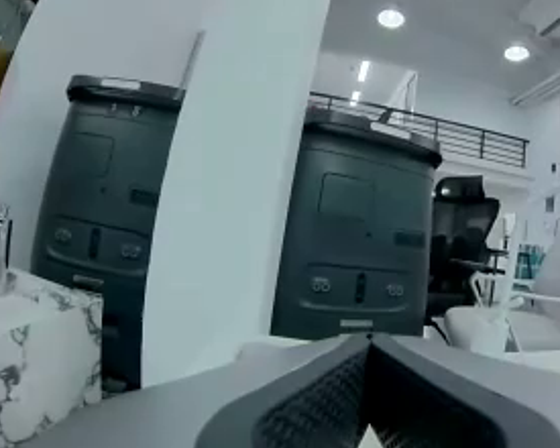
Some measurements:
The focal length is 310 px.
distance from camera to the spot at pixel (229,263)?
0.547 meters
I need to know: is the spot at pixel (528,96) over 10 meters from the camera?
no
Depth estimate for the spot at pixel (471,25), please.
4.413 meters
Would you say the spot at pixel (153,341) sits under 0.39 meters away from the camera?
no
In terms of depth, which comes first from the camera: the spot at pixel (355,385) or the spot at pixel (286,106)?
the spot at pixel (355,385)
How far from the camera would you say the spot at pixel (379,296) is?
0.866 meters
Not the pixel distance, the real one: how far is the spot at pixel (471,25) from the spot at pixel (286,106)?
6.418 meters
